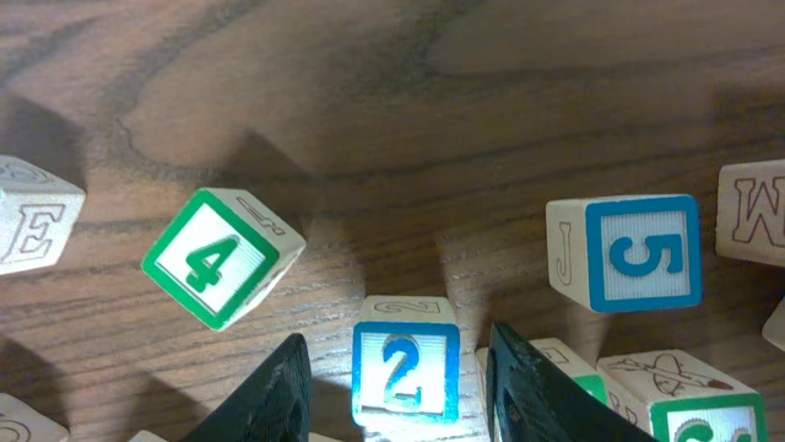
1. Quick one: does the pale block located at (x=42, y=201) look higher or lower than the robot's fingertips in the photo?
Higher.
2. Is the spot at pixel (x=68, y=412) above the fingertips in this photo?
No.
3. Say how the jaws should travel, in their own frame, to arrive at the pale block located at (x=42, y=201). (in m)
Left 0.111 metres, up 0.024 metres, forward 0.044 metres.
